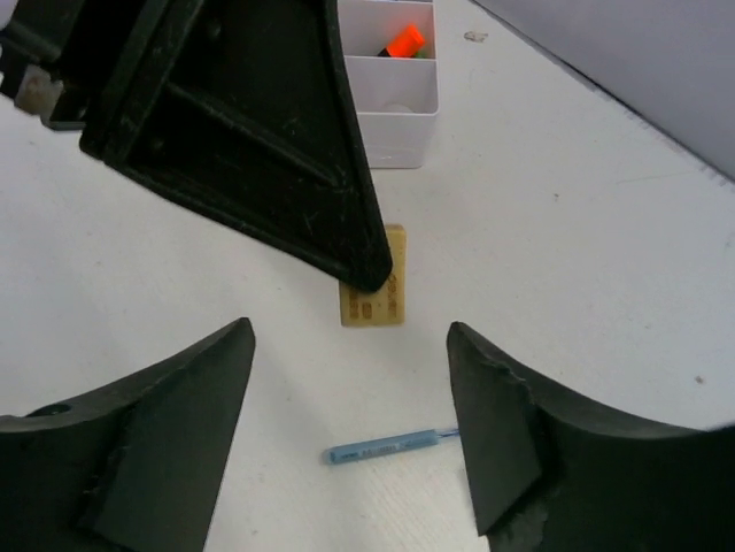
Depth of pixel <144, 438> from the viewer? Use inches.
3.1 inches

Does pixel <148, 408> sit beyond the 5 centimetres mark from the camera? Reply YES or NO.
YES

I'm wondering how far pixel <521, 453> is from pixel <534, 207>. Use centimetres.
40.2 centimetres

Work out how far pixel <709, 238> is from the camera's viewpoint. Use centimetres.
44.2 centimetres

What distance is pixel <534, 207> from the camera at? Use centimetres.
44.6 centimetres

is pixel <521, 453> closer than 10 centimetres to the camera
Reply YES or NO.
YES

